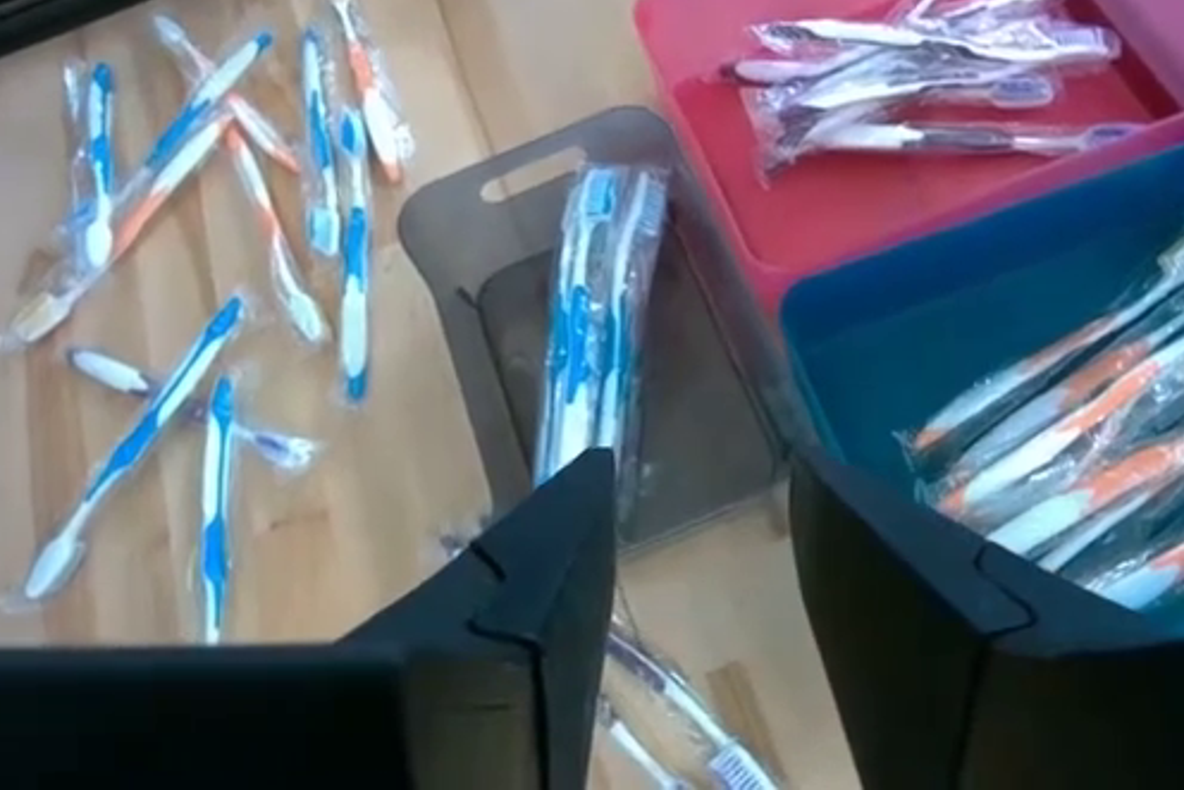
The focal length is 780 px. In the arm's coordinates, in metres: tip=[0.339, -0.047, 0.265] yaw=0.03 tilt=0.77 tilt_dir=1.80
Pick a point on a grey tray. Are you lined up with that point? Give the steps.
Grey tray: at (710, 373)
Where the gripper would land if it went straight down: (784, 619)
Gap right in the picture ≈ -0.029 m
Gap up in the picture ≈ 0.119 m
Picture right, in the arm's axes = (cos(yaw), sin(yaw)) = (cos(0.03), sin(0.03)) = (1.000, 0.030)
Picture up, in the arm's axes = (-sin(yaw), cos(yaw)) = (-0.030, 1.000)
Move = gap right * picture right + gap up * picture up = -0.029 * (1.000, 0.030) + 0.119 * (-0.030, 1.000) = (-0.033, 0.118) m
New position = tip + move = (0.339, -0.047) + (-0.033, 0.118) = (0.306, 0.071) m
Length of the move = sqrt((-0.033)^2 + 0.118^2) = 0.123 m
Lined up (within 0.02 m)? 0.123 >= 0.02, so no
